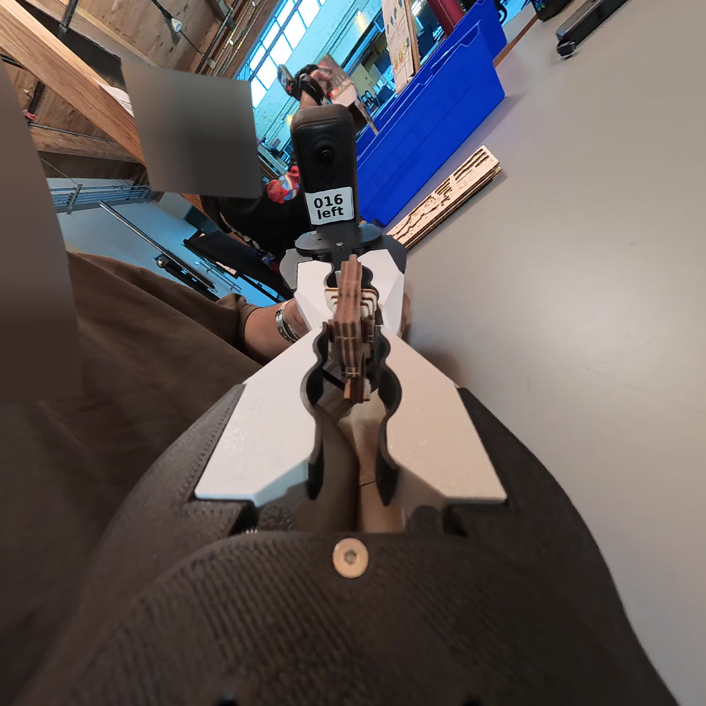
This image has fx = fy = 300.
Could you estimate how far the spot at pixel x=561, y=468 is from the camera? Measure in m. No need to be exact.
The spot at pixel x=561, y=468 sits about 0.12 m away.
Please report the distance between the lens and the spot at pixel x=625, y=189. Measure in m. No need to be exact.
About 0.19 m.
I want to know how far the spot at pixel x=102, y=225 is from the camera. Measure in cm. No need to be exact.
It's roughly 392 cm from the lens.
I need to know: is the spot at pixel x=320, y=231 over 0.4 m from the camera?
no
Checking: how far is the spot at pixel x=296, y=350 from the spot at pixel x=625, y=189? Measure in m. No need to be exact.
Somewhere around 0.23 m.
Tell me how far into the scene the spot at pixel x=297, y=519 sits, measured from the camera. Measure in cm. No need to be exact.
That's 24 cm.
